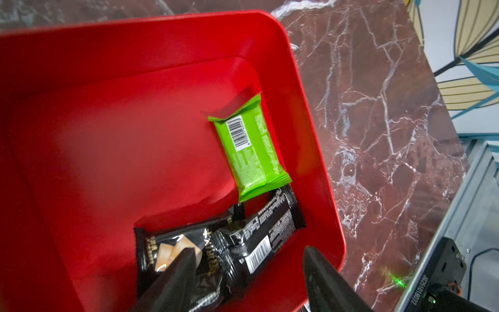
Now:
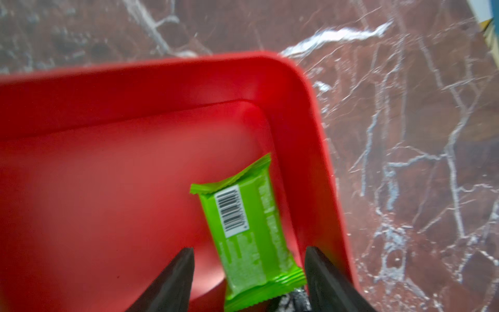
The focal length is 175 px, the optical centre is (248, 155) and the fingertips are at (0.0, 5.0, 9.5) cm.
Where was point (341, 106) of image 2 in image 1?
[306, 61]
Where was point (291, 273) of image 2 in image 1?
[281, 175]
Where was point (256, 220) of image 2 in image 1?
[255, 139]
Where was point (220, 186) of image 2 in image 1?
[229, 116]
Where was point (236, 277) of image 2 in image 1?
[246, 177]
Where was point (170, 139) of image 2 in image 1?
[186, 85]
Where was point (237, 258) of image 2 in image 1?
[245, 165]
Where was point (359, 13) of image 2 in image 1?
out of view
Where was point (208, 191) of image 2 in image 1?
[220, 119]
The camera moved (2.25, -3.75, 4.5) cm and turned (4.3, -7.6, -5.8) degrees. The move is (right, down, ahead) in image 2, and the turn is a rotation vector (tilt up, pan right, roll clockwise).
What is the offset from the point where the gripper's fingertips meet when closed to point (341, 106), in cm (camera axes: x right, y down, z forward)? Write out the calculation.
In image 1: (306, 61)
Lens distortion: small, but non-square pixels can throw off triangulation
Depth ≈ 14.9 cm
Right of the camera ≈ 7.9 cm
Down from the camera ≈ -3.9 cm
Offset = (right, down, depth) - fingertips = (7.9, -3.9, 14.9) - (0.0, 5.0, 9.5) = (7.9, -8.9, 5.4) cm
Between the fingers? no
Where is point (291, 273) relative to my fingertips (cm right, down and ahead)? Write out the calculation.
In image 1: (281, 175)
Lens distortion: small
Corrected for the turn = (281, 175) rotated by (-4.3, 7.6, 5.8) degrees = (303, 194)
Disparity in y = 194 - 273 = -79 px
Pixels from centre = 194 - 155 = 39 px
Depth = (focal length × move down - pixels from centre × move ahead) / disparity = (175 × (-3.75) - 39 × 4.5) / (-79) = (-656.25 - 175.5) / (-79) = -831.75 / (-79) = 10.5 cm
Right of the camera ≈ 2.5 cm
Down from the camera ≈ 6.6 cm
Offset = (right, down, depth) - fingertips = (2.5, 6.6, 10.5) - (0.0, 5.0, 9.5) = (2.5, 1.6, 1.0) cm
Between the fingers? no
